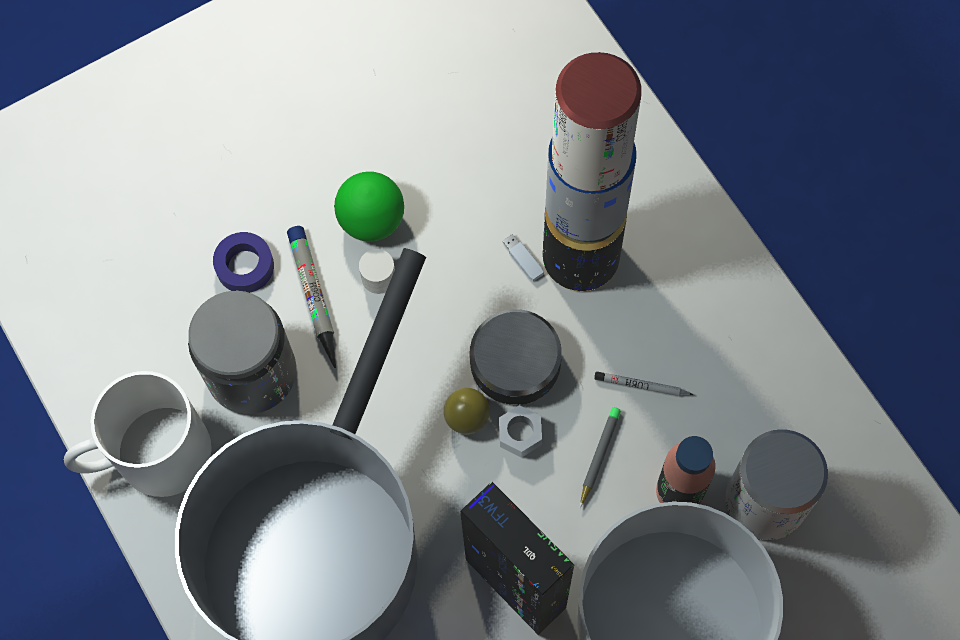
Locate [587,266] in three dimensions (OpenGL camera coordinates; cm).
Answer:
(9.8, 4.9, -149.5)

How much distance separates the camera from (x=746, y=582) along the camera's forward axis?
1.46 m

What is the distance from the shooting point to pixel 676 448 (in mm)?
1397

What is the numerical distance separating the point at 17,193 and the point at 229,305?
0.31 meters

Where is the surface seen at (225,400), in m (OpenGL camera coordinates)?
(-0.232, -0.073, -1.487)

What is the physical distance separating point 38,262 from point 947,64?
63.80 inches

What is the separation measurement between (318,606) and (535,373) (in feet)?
0.94

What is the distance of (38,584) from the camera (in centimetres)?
236.2

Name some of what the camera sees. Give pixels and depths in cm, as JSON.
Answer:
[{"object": "mug", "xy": [146, 434], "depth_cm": 151.2}, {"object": "ball", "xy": [466, 411], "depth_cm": 147.6}]

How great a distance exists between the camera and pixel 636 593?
1454mm

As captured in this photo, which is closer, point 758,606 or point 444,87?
point 758,606

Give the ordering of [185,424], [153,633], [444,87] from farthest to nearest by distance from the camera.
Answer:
[153,633] > [444,87] > [185,424]

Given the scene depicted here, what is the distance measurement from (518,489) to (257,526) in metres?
0.24

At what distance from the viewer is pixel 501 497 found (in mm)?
1294

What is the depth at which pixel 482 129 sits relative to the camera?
1620mm

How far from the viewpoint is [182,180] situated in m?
1.61

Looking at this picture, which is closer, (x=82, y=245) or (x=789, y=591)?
(x=789, y=591)

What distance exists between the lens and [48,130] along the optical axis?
162.7 cm
